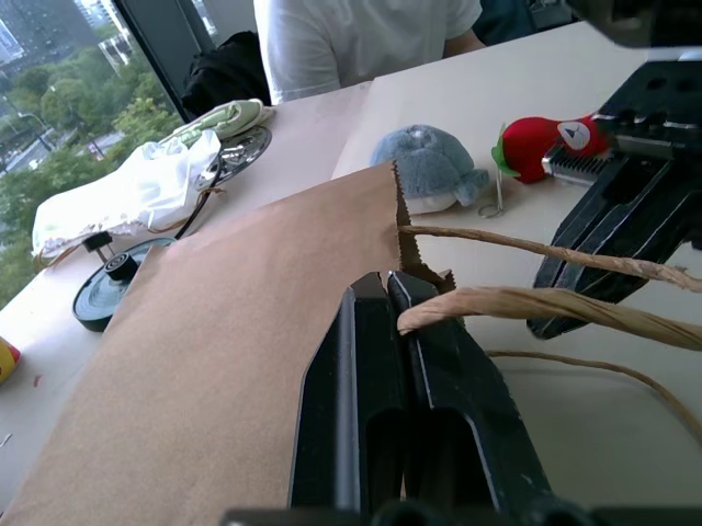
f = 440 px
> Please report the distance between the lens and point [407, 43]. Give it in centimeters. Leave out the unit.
77.2
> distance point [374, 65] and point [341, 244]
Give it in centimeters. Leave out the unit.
73.3
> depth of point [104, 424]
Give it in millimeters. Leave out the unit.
151
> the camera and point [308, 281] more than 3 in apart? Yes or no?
Yes.
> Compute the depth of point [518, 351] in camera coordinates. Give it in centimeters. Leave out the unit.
22.3
